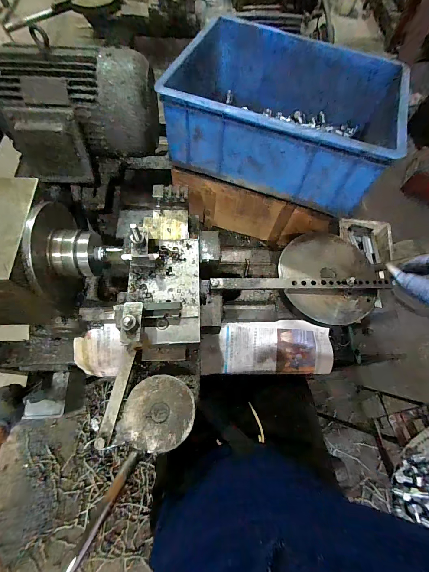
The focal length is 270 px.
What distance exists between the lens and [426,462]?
0.563 m

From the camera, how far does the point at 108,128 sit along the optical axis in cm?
53.8

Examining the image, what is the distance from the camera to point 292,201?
1.728 ft

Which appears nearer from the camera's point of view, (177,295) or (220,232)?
(177,295)

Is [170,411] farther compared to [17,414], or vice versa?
[17,414]

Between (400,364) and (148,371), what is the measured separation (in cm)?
135.5

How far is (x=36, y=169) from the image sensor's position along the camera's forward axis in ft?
1.694

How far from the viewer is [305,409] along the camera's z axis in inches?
22.06

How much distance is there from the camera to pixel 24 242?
33.3 centimetres

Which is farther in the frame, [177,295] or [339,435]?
[339,435]

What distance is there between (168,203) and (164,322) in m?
0.251

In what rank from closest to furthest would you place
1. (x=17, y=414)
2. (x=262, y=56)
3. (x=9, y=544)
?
(x=17, y=414)
(x=262, y=56)
(x=9, y=544)

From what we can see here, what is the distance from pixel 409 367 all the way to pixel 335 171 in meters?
1.249

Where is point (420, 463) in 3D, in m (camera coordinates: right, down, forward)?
(0.432, 0.371, 0.559)

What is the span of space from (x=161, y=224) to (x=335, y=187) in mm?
322

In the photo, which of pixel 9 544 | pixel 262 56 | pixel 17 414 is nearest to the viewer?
pixel 17 414

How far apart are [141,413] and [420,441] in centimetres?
62.8

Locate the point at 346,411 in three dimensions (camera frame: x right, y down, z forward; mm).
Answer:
(578, 547, 1170)

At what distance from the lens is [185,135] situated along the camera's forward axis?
489 millimetres

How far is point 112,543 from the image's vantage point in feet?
3.248

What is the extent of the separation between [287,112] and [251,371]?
0.617 meters

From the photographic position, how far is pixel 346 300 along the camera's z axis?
49.4 cm

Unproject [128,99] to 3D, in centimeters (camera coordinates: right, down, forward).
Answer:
(-16.4, -35.3, 50.6)
